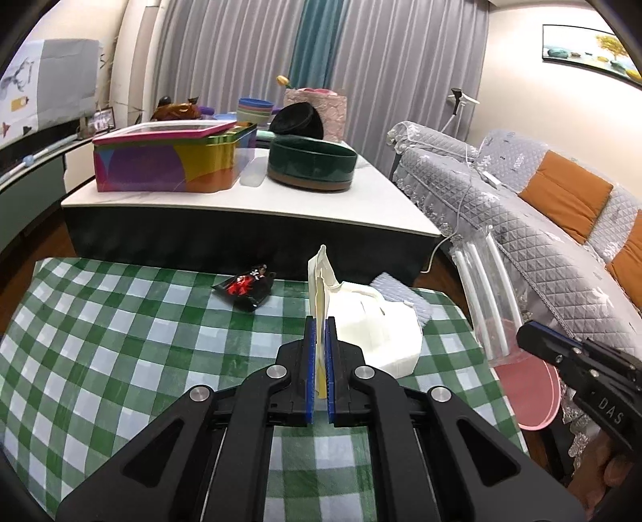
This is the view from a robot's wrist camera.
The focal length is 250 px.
Depth-wise, how much farther is the spot at pixel (504, 370) than the spot at pixel (500, 335)? Tell me briefly. -> 270 mm, approximately.
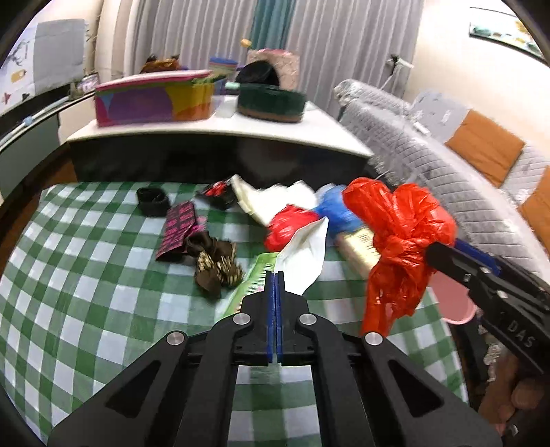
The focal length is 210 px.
Depth-wise, how much farther is the spot at pixel (94, 210) than the spot at pixel (402, 253)? Tell me briefly. -> 121 mm, approximately.
